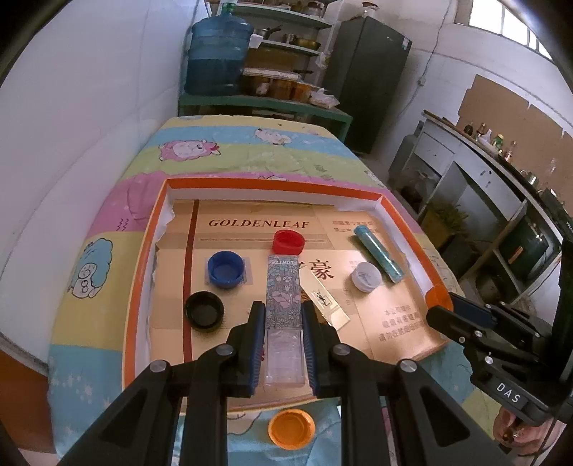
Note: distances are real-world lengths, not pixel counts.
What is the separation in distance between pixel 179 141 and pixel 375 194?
0.380 metres

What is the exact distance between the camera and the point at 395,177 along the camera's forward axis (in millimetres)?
1521

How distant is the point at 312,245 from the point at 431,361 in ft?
0.591

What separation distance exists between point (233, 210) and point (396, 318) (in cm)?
21.2

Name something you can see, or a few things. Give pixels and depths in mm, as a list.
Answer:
- floral box (282,286): 123 mm
- orange tray (271,188): 260 mm

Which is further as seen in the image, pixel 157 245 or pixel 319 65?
pixel 319 65

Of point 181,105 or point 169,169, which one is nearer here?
point 169,169

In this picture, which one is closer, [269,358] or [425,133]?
[269,358]

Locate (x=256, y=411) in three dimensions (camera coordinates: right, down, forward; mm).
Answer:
(-17, 97, 107)

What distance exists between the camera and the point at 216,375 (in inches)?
2.52

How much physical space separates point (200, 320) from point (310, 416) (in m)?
0.107

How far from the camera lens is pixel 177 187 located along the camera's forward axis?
226 mm

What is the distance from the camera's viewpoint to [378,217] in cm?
30.3

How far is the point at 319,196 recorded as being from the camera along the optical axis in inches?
11.07

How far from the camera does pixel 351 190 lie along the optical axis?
286mm

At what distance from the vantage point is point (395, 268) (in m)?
0.224

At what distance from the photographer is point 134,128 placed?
303 millimetres

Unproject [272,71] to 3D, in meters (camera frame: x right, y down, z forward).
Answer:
(-0.050, -0.814, 0.753)
